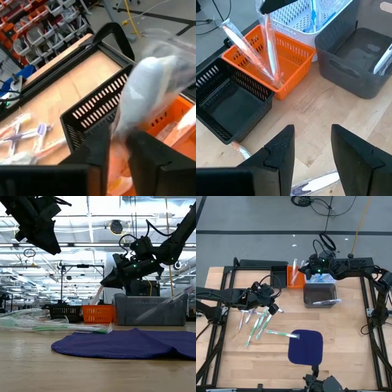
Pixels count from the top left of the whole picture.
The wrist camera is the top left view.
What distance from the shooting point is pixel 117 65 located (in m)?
0.42

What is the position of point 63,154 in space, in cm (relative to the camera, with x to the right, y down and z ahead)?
(-6.1, 9.9, 31.0)

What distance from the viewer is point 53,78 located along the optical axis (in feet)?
1.73

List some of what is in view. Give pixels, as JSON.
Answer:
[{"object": "clear wrapper", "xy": [152, 81]}]

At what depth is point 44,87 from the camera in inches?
20.92

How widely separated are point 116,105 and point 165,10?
2.56 metres

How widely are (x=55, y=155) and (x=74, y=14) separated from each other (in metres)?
1.91

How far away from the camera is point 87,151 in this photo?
0.07 metres

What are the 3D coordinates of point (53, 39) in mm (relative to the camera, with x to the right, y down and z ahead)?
(-514, -677, 2037)

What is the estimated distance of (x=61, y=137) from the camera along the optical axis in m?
0.34

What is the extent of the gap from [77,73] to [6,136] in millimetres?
249

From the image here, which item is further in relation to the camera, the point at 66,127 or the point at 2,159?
the point at 2,159

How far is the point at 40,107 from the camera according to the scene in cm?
47.5

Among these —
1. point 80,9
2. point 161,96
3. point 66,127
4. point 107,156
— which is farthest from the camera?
point 80,9

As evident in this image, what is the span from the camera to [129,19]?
9.103 feet

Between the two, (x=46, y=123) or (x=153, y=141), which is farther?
(x=46, y=123)

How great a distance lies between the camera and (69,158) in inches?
2.47

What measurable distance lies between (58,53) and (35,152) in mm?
1897
